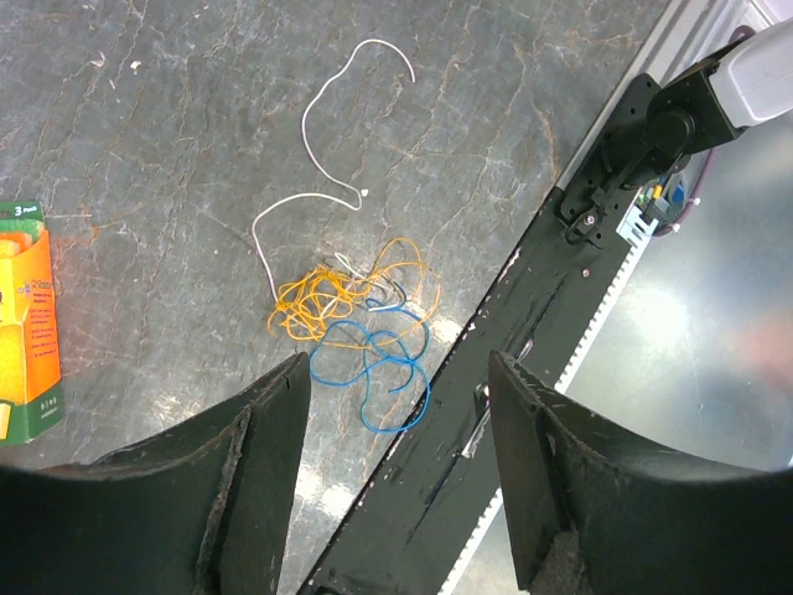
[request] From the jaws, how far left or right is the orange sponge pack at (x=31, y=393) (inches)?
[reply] left: 9.0 inches
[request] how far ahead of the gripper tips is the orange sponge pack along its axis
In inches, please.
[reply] 2.7 inches
